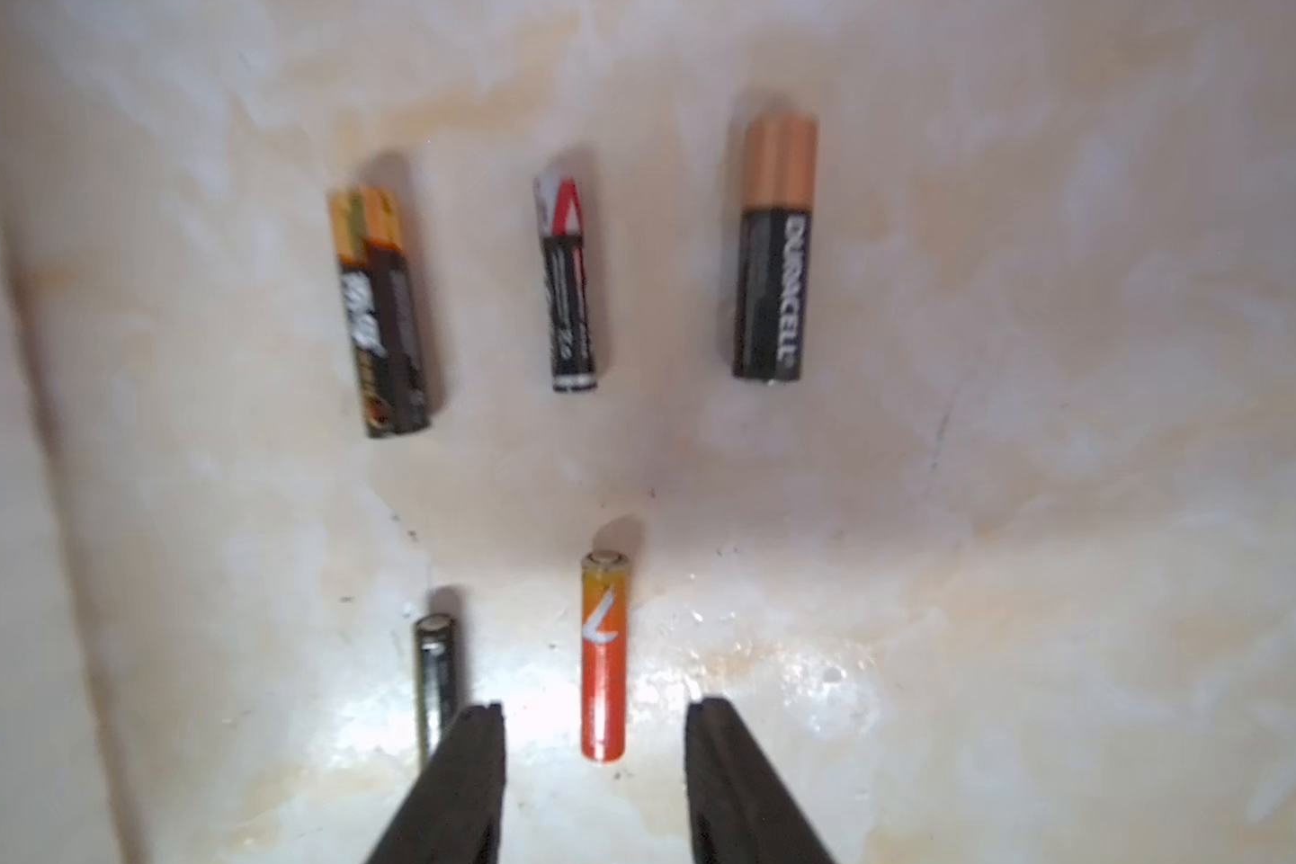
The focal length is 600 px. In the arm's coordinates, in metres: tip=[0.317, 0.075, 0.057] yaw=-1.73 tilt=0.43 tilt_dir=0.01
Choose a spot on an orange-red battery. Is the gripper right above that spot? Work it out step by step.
Orange-red battery: at (602, 663)
Spot straight below the gripper: (605, 645)
Gap right in the image ≈ -0.001 m
Gap up in the image ≈ -0.003 m
Image right, in the arm's axes = (cos(yaw), sin(yaw)) = (cos(-1.73), sin(-1.73)) = (-0.159, -0.987)
Image up, in the arm's axes = (-sin(yaw), cos(yaw)) = (0.987, -0.159)
Move = gap right · image right + gap up · image up = -0.001 · (-0.159, -0.987) + (-0.003) · (0.987, -0.159) = (-0.003, 0.001) m
Goal = tip + move = (0.317, 0.075) + (-0.003, 0.001) = (0.314, 0.076) m
Length of the move = √((-0.003)² + 0.001²) = 0.003 m
Lined up (within 0.02 m)? 0.003 < 0.02, so yes
